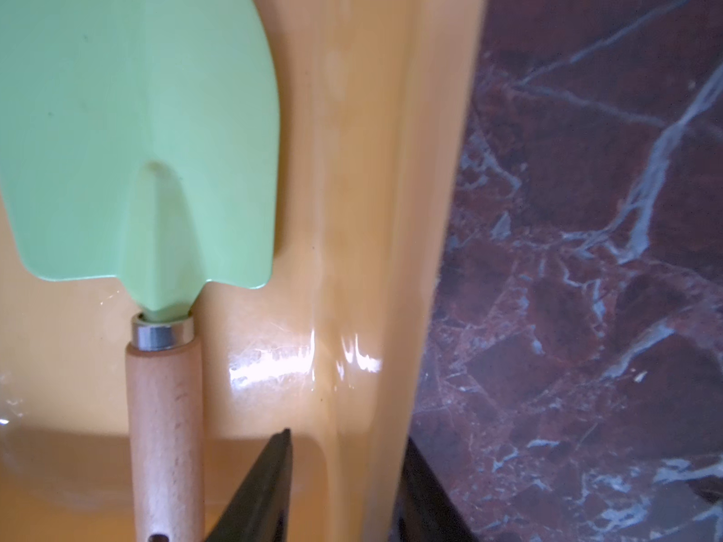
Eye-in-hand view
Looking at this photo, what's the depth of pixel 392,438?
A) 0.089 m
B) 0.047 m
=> A
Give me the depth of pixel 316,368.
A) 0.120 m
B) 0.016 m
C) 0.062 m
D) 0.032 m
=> A
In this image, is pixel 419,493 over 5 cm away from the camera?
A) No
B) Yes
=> B
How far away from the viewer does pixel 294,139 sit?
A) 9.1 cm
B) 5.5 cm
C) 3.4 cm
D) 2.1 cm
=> A
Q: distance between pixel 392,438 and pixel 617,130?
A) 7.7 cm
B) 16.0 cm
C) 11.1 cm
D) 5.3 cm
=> C
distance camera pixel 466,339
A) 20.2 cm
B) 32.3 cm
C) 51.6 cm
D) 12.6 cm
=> D
